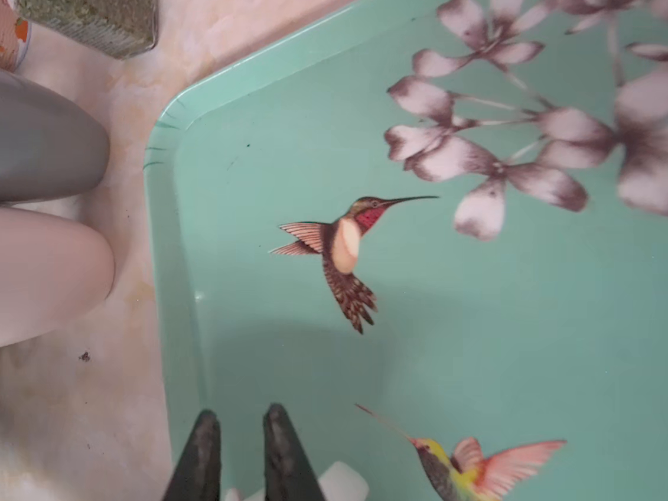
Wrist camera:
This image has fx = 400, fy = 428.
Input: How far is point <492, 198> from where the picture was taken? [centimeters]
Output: 18.0 centimeters
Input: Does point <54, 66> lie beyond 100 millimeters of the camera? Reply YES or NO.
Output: YES
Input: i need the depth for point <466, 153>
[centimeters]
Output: 18.2 centimeters
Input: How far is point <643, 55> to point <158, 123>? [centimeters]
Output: 22.1 centimeters
